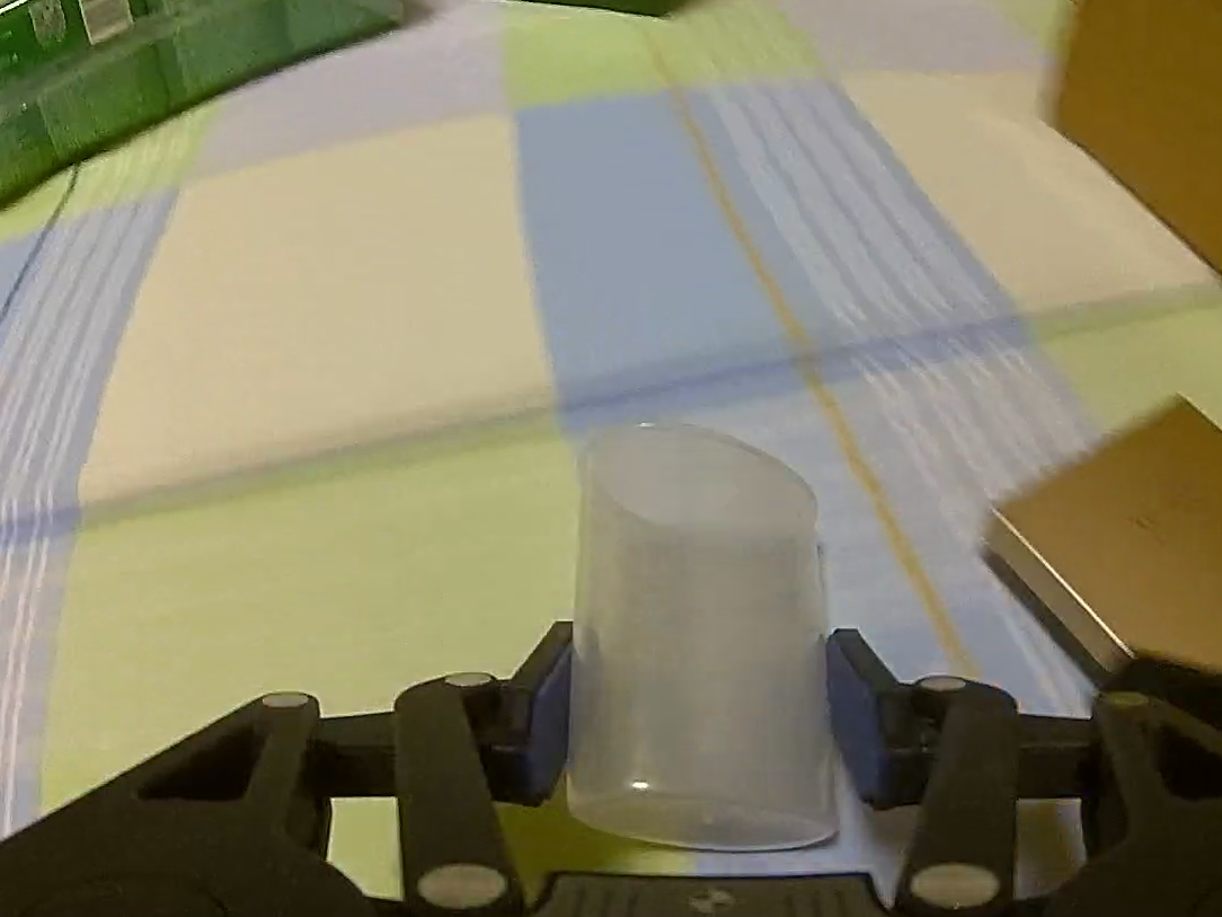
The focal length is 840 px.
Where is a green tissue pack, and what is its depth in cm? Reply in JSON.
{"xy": [152, 1], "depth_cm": 28.3}
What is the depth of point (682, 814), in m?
0.118
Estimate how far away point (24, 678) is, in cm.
15.5
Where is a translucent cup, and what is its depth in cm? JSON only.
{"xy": [697, 693], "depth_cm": 12.7}
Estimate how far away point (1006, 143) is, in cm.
32.8
